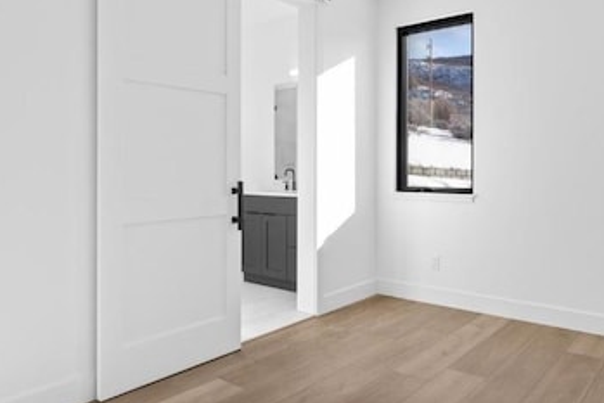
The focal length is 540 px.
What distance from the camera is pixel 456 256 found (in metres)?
4.45

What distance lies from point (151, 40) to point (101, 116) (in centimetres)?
52

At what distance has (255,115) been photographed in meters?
6.08

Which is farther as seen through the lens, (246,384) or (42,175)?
(246,384)

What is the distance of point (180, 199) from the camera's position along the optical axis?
3085 mm

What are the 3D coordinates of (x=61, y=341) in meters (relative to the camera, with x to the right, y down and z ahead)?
(-1.15, 0.66, 2.63)

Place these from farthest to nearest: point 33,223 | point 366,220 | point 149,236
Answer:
point 366,220 → point 149,236 → point 33,223

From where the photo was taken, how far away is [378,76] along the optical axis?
4.84 metres

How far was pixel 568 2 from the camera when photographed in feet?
12.3

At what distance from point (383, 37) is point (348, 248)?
6.34 feet

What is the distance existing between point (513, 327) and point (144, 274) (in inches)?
104

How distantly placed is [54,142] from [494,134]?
10.4 feet

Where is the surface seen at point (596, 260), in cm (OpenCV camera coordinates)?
(206, 41, 376)

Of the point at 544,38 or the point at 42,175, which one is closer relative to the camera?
the point at 42,175

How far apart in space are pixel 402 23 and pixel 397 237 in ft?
6.25

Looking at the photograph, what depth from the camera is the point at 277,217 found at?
504 centimetres

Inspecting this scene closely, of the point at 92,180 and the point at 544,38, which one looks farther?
the point at 544,38

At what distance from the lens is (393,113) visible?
477cm

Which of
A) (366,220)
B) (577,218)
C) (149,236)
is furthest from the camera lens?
(366,220)

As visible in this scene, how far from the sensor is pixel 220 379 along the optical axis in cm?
304

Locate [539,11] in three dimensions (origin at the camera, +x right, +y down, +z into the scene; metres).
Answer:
(1.76, -1.42, 3.90)

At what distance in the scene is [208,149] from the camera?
10.6 feet

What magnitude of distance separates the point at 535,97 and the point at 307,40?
71.0 inches
